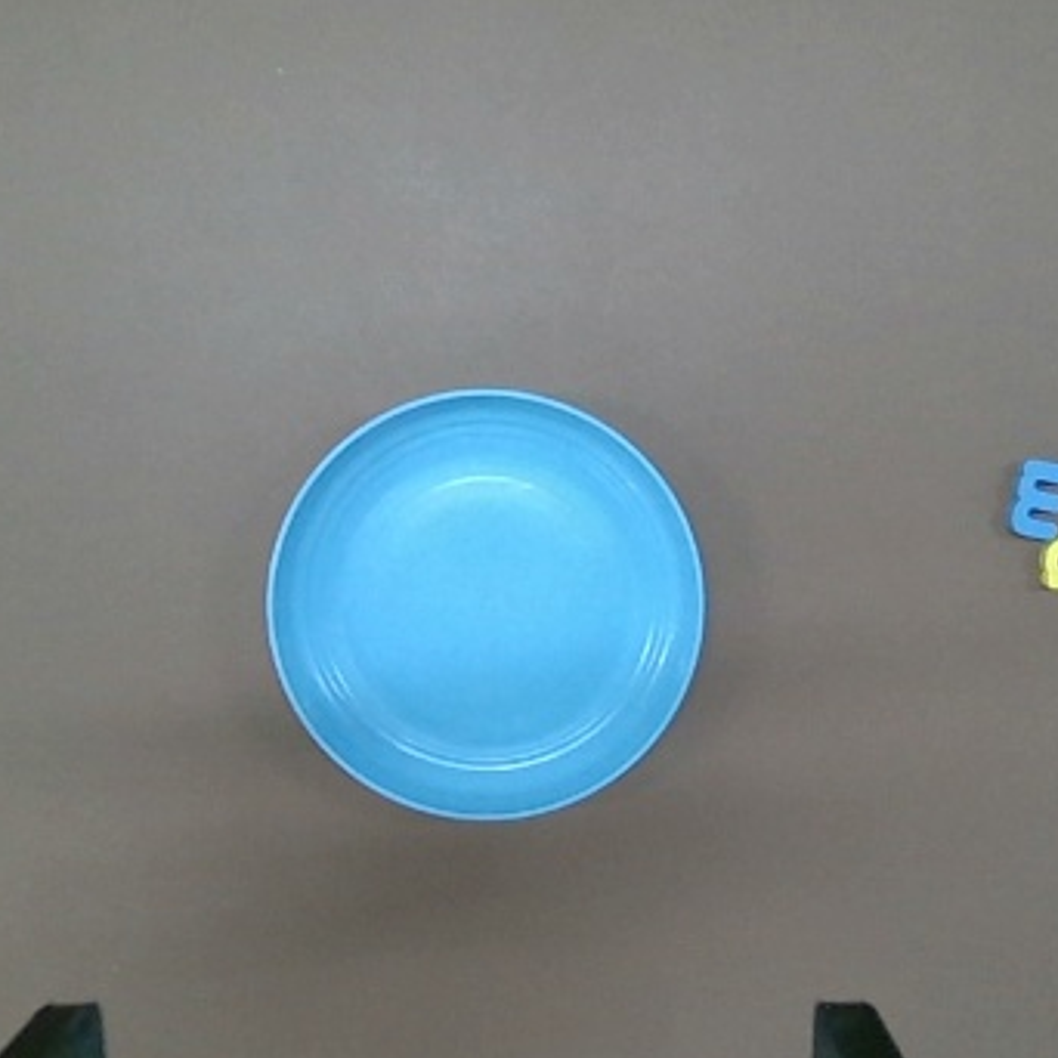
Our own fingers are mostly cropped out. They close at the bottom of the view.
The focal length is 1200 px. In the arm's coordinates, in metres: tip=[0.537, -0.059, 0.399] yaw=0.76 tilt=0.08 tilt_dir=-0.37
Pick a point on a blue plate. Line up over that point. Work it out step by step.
Blue plate: at (484, 580)
Going straight down, the gripper lands at: (487, 574)
Gap right in the image ≈ -0.002 m
Gap up in the image ≈ -0.002 m
Image right, in the arm's axes = (cos(yaw), sin(yaw)) = (cos(0.76), sin(0.76)) = (0.725, 0.689)
Image up, in the arm's axes = (-sin(yaw), cos(yaw)) = (-0.689, 0.725)
Move = gap right × image right + gap up × image up = -0.002 × (0.725, 0.689) + (-0.002) × (-0.689, 0.725) = (0.000, -0.003) m
Target = tip + move = (0.537, -0.059) + (0.000, -0.003) = (0.537, -0.062) m
Length of the move = √(0.000² + (-0.003)²) = 0.003 m
Lined up to begin with (within 0.02 m)? 0.003 < 0.02, so yes
